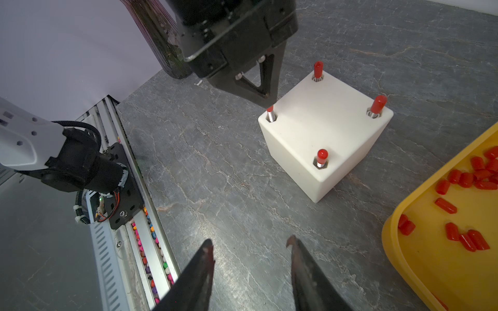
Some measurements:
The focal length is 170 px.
gripper-closest of the white box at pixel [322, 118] and the yellow tray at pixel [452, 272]: white box
